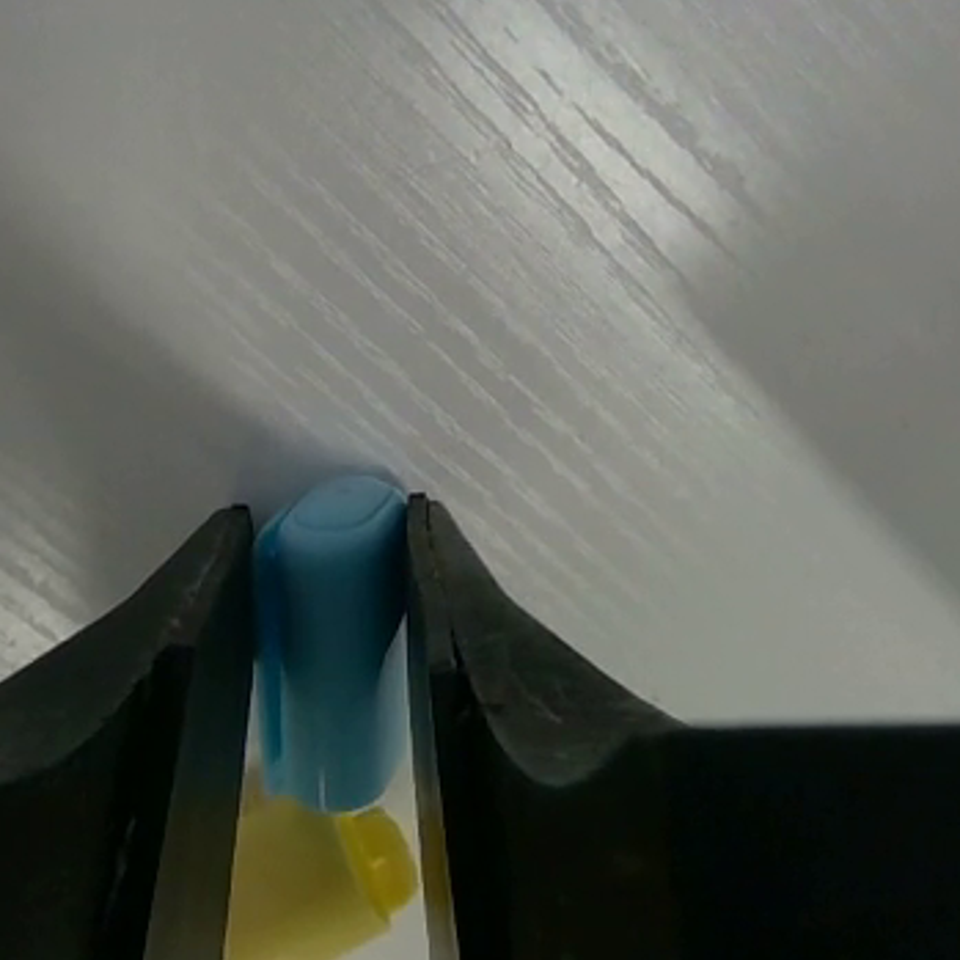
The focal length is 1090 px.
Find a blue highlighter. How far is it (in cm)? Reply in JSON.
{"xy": [328, 562], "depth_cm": 13.3}
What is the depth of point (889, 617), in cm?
17.5
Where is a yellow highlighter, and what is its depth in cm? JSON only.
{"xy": [323, 878], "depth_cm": 15.1}
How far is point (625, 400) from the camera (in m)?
0.157
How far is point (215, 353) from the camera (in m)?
0.145
